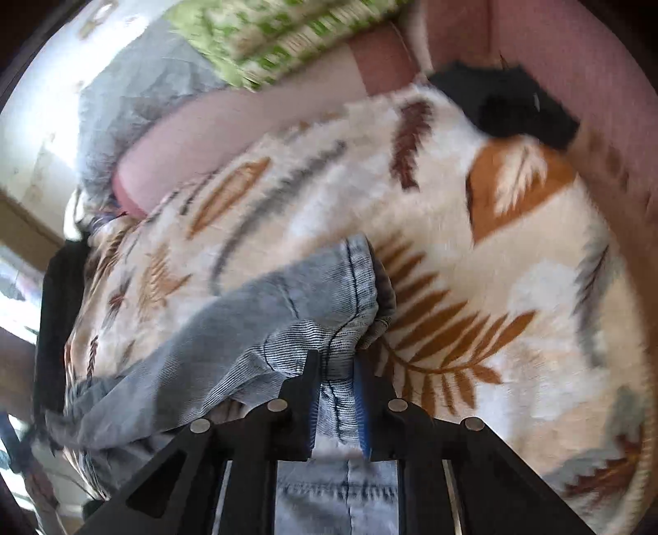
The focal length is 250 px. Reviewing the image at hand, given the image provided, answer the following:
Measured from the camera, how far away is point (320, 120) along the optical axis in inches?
14.31

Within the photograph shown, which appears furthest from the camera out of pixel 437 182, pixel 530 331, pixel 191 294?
pixel 191 294

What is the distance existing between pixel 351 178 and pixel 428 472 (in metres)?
0.266

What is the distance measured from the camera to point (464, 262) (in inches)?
7.14

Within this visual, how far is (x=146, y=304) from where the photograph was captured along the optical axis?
32.9cm

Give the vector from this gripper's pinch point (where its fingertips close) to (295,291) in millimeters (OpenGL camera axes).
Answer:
(-27, 35, -48)

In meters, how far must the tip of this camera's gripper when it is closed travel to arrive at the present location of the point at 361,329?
0.024

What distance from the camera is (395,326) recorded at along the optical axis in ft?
0.600

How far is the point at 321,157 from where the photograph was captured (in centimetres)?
29.8

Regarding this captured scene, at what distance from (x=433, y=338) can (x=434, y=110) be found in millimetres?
308

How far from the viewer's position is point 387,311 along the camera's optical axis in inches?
6.70

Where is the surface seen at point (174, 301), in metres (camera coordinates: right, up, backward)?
(-0.216, -0.017, -0.298)

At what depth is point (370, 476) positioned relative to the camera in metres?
0.134

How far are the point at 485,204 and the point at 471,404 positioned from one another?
0.552ft

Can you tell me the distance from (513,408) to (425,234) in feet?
0.511

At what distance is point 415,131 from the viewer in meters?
0.262

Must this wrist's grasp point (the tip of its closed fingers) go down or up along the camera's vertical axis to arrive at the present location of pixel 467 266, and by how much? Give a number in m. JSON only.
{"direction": "up", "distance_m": 0.055}

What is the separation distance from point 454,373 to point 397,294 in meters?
0.074

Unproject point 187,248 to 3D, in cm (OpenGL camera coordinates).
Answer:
(-22.0, 6.2, -33.8)

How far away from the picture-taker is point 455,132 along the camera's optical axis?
237 millimetres

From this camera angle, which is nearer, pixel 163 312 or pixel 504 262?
pixel 504 262

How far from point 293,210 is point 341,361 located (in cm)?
19.8

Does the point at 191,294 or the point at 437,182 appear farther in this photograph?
the point at 191,294

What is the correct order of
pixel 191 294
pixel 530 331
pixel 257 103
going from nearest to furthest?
pixel 530 331 → pixel 191 294 → pixel 257 103

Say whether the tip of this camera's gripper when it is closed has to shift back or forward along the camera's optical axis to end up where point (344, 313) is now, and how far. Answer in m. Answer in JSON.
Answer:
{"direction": "forward", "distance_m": 0.030}

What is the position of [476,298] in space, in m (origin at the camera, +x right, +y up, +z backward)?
(0.107, -0.007, -0.167)

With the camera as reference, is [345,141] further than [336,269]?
Yes
